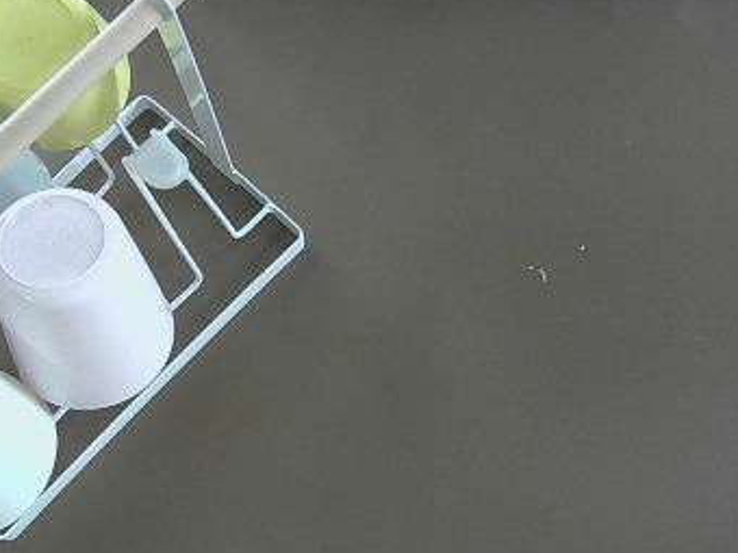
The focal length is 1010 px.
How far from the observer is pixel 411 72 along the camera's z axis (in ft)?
1.936

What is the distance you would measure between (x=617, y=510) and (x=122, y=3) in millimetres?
405

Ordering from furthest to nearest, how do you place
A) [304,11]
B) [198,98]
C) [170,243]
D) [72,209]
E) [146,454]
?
[304,11] > [170,243] > [146,454] > [198,98] > [72,209]

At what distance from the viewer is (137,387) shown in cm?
43.9

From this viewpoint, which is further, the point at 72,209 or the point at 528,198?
the point at 528,198

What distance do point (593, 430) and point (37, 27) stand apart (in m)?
0.329

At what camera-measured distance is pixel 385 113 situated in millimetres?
582

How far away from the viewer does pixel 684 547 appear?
19.82 inches

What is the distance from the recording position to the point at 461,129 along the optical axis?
1.896 ft

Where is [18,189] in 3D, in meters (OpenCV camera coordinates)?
(-0.156, -0.039, 0.437)

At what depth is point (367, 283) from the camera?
548mm

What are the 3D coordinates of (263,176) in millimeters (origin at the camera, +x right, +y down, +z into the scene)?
(-60, -57, 570)

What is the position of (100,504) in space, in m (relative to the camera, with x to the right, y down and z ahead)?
(-0.138, 0.118, 0.509)

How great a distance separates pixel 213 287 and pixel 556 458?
20.0 cm

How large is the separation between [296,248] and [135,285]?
15.4cm

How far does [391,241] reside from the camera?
1.825ft

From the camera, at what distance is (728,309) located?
1.781 ft

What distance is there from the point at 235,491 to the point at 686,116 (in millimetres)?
320

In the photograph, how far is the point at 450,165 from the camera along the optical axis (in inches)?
22.48

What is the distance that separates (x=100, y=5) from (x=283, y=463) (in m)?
0.304

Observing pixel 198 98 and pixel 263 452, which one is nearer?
pixel 198 98

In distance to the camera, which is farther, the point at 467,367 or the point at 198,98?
the point at 467,367

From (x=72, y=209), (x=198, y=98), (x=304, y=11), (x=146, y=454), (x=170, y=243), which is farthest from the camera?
(x=304, y=11)
